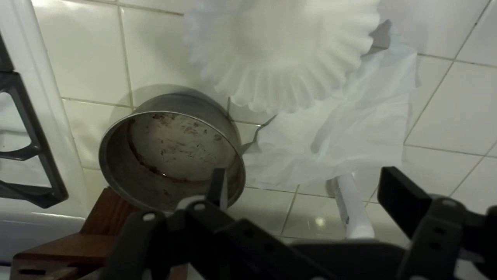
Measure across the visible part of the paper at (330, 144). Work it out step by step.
Physical span ≈ 19.5 cm
Endpoints: (278, 185), (414, 80)
Span in the image = sqrt((414 - 278)^2 + (185 - 80)^2) = 172 px
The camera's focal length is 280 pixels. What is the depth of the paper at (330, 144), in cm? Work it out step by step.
Distance = focal length * physical span / span in the image = 280 * 19.5 / 172 = 31.7 cm
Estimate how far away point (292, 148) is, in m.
0.35
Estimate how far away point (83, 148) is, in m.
0.38
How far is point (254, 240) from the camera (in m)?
0.09
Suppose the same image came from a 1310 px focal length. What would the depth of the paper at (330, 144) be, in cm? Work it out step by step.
Distance = focal length * physical span / span in the image = 1310 * 19.5 / 172 = 148.5 cm
